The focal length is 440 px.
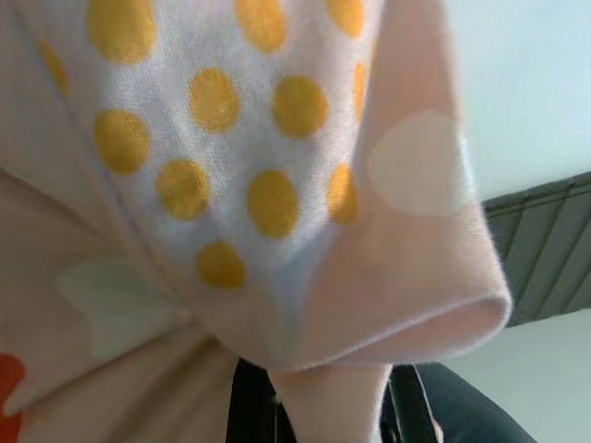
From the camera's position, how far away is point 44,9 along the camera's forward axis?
61mm

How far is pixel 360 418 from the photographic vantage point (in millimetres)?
62

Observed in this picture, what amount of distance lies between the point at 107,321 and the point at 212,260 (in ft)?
0.169

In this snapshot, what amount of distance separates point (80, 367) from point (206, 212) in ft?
0.224

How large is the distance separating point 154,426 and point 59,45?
0.076 meters

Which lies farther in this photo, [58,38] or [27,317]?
[27,317]

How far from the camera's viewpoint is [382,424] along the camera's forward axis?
6.3 centimetres

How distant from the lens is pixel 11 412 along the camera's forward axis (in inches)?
3.85

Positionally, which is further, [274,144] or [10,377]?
[10,377]

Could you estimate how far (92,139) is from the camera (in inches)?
2.38

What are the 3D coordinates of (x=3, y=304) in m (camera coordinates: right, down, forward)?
(-0.066, 0.019, 0.098)

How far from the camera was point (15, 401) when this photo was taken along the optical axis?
99 mm

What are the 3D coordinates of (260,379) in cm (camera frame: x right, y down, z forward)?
(-0.5, 2.5, 6.8)

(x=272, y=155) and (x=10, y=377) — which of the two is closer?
(x=272, y=155)

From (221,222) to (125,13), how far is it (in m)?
0.030

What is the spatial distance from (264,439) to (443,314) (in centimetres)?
3.1

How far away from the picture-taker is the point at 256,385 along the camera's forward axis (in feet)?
0.223

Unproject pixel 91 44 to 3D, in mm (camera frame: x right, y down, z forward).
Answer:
(-27, -24, 58)

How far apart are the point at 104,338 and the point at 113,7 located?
0.073m

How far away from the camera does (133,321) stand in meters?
0.097

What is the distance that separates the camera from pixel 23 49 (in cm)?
6.5
